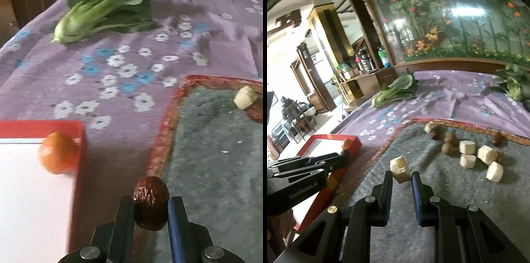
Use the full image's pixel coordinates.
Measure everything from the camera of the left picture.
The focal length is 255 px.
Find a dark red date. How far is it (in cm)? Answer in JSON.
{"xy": [151, 208], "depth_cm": 12.2}
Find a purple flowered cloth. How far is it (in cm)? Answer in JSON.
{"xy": [111, 73], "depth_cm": 30.9}
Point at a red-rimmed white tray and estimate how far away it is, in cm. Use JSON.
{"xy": [78, 160], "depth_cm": 19.2}
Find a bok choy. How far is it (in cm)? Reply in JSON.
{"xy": [103, 11], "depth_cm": 36.7}
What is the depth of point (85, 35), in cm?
36.4
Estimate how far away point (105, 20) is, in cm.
38.3
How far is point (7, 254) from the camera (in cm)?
16.1
